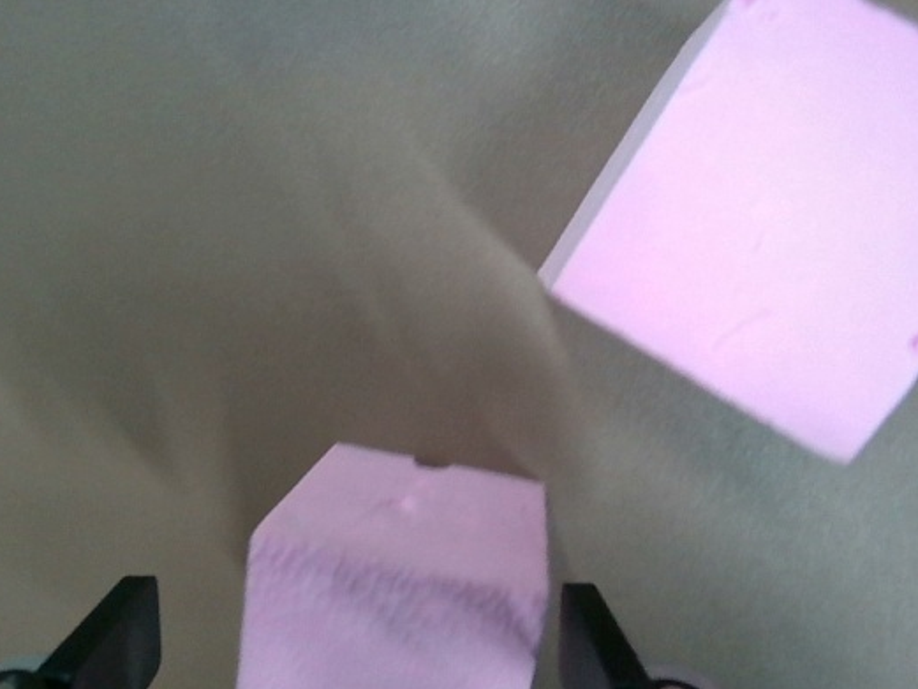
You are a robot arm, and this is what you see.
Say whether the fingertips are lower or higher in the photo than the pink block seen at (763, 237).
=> Lower
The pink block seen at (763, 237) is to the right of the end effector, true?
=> Yes
